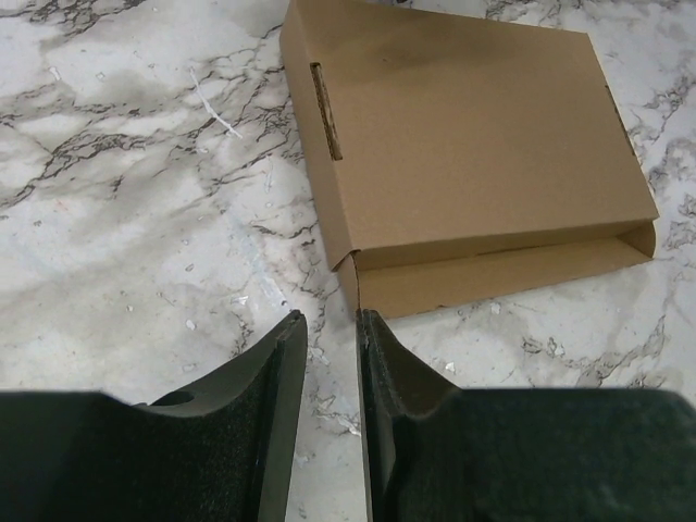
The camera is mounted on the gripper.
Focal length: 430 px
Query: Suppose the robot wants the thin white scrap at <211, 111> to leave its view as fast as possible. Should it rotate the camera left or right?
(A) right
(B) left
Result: A
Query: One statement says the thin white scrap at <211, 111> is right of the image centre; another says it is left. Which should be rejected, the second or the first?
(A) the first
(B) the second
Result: A
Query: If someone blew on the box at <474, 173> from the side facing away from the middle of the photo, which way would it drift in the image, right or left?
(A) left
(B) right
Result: A
